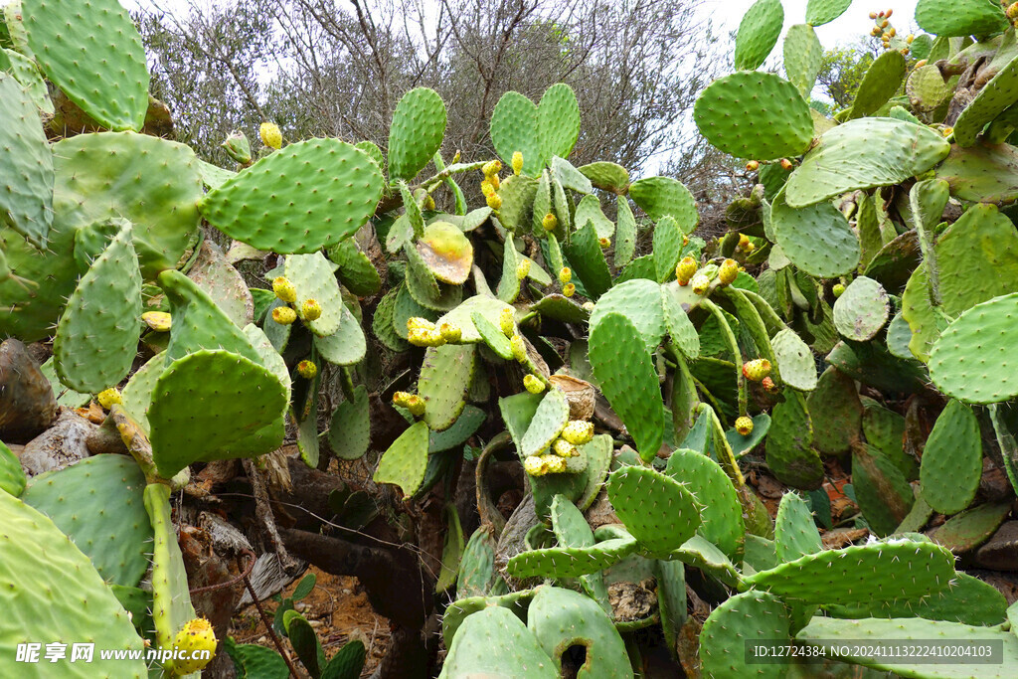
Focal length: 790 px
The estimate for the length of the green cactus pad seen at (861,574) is 0.3 metres.
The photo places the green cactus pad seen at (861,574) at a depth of 1.3 metres.
